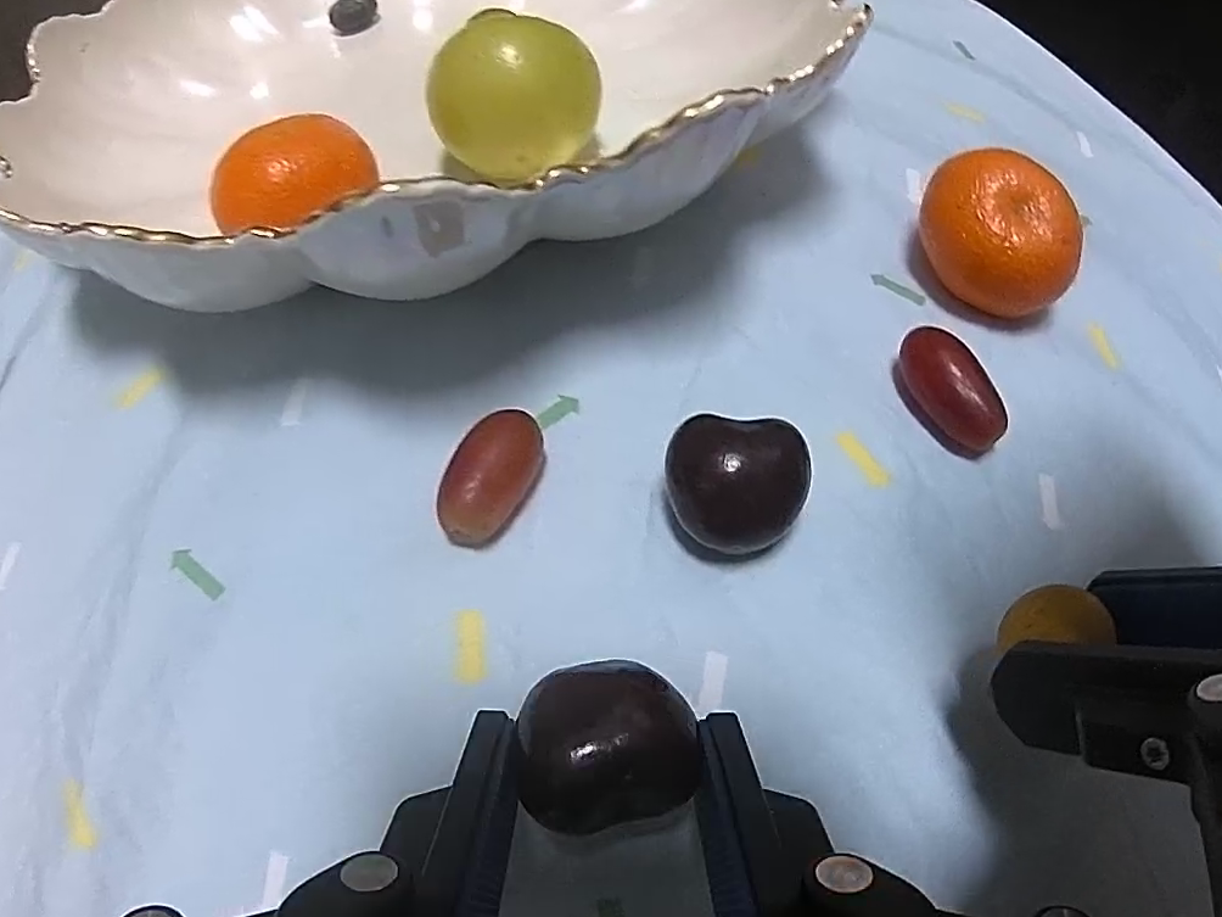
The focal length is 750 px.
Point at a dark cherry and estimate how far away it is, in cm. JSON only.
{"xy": [607, 744], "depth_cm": 10.6}
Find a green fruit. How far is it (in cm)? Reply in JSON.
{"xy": [514, 98], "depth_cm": 16.5}
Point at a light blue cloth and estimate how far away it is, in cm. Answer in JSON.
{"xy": [128, 572], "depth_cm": 15.4}
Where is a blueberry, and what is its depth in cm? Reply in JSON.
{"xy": [352, 9], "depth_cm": 23.6}
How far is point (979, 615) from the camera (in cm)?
14.9
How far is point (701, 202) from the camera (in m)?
0.202
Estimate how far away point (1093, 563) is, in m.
0.153
